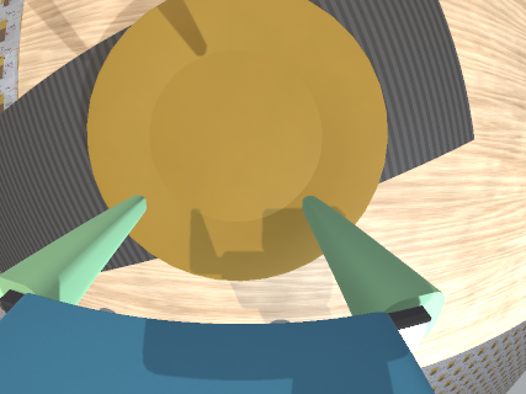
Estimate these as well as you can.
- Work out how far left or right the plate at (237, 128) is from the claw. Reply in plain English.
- Measured left/right from the fingertips, the plate sits 0.2 inches right.
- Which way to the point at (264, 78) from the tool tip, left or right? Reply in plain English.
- To reach the point at (264, 78), the hand has to go right.
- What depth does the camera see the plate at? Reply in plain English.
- From the viewpoint of this photo, the plate is 8.5 inches away.
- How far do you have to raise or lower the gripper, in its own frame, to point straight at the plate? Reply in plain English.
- In the end effector frame, the vertical misalignment between the approach axis and the plate is 1.2 inches up.
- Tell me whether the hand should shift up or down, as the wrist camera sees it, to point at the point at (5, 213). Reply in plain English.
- To point straight at the point at (5, 213), the robot's hand shifts in its camera picture down.
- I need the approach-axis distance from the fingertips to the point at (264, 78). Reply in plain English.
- The forward offset of the point at (264, 78) from the gripper's fingertips along the approach axis is 3.4 inches.
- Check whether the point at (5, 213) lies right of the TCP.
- no
